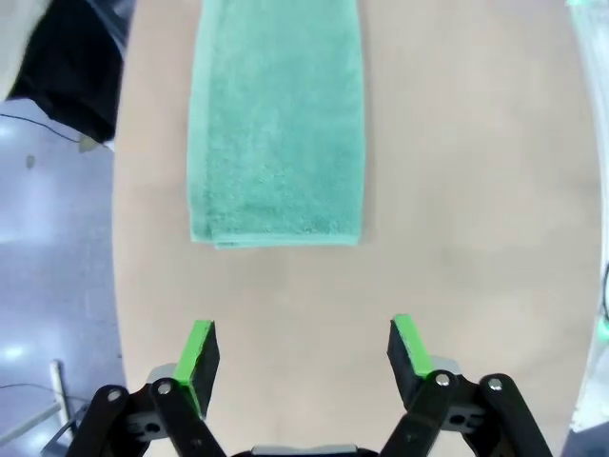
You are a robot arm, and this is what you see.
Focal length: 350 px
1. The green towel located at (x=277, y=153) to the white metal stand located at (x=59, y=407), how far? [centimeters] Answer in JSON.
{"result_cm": 196.8}
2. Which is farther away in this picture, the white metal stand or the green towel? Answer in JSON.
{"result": "white metal stand"}
